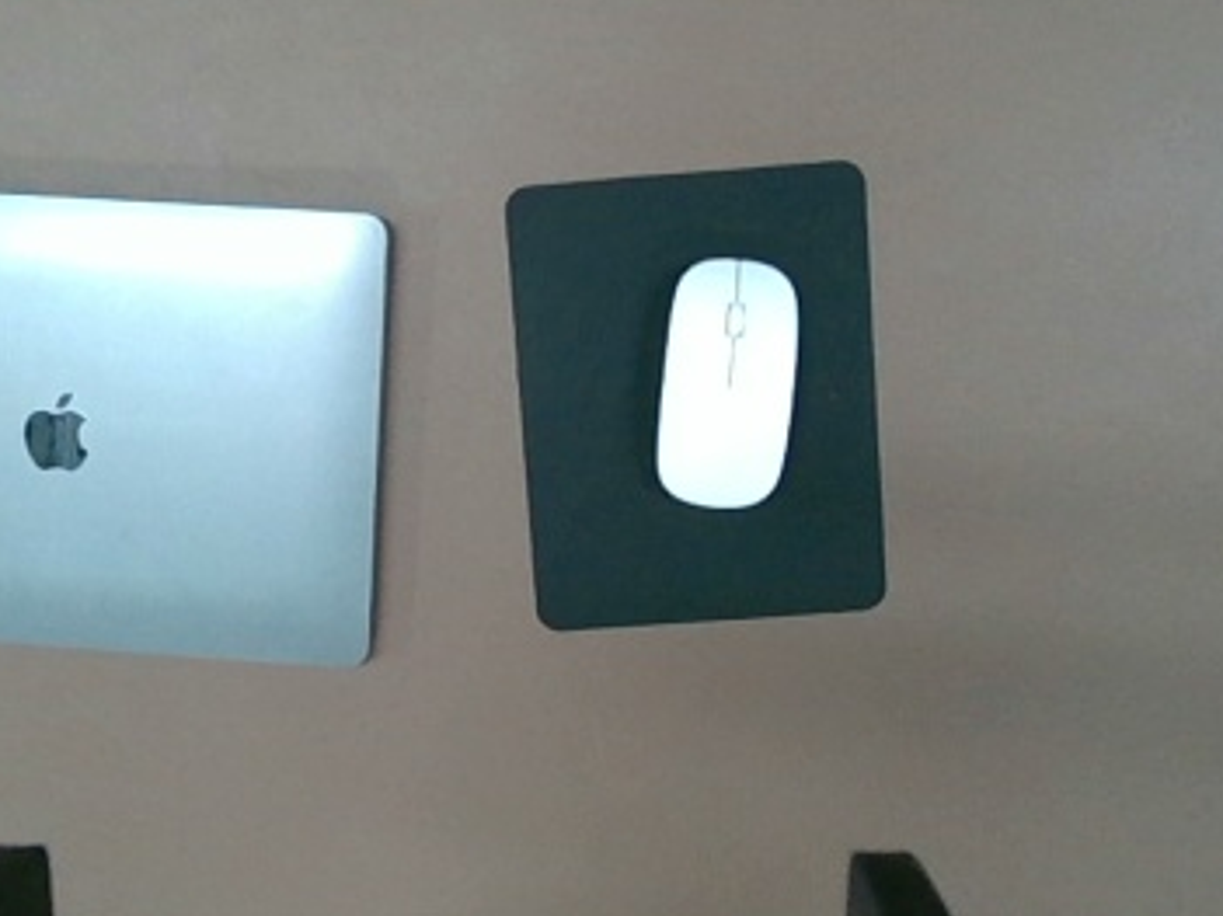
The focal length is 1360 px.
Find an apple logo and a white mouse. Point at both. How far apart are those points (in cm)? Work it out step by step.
Apple logo: at (54, 430), depth ≈ 62.8 cm
White mouse: at (736, 318), depth ≈ 59.6 cm
Difference in the image plane ≈ 31.7 cm
Depth difference = 62.8 − 59.6 = 3.2 cm
Straight-line distance = √(difference in the image plane² + depth difference²) = √(31.7² + 3.2²) = 31.9 cm
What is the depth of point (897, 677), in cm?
63.8
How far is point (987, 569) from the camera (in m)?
0.63
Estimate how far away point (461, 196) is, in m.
0.62
